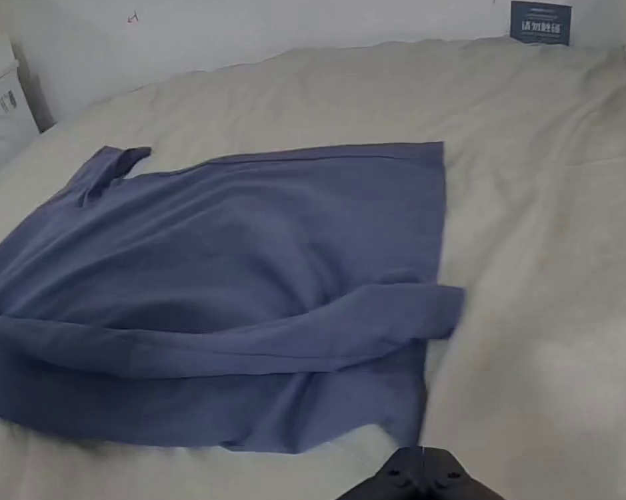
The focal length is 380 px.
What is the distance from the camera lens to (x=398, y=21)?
3.084 feet

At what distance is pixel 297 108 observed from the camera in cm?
54.9

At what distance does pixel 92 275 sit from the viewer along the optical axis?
329mm

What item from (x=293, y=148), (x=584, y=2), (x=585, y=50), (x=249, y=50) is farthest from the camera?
(x=249, y=50)

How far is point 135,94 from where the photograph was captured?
42.83 inches

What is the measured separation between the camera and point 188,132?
1.936 ft

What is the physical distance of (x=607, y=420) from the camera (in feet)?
0.456

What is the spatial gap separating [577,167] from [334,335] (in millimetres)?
281

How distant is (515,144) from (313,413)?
0.322m

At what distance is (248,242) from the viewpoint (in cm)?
30.1

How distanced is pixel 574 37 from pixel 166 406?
122.2cm

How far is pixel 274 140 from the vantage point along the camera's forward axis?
469 mm

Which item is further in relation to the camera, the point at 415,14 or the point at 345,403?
the point at 415,14

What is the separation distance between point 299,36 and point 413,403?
1119 millimetres

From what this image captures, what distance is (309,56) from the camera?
0.886 meters

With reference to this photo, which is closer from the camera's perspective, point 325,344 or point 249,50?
point 325,344

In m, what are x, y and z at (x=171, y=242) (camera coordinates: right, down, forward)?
(-0.126, -0.008, 0.328)

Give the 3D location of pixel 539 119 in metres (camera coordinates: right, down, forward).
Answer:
(0.253, -0.162, 0.372)

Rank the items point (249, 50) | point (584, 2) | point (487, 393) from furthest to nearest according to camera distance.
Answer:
1. point (249, 50)
2. point (584, 2)
3. point (487, 393)

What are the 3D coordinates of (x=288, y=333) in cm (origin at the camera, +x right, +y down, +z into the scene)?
(-1.5, 4.6, 20.9)

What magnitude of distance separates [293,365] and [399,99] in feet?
1.385

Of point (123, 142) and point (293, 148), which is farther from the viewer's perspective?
point (123, 142)

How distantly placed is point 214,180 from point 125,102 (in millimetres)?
877
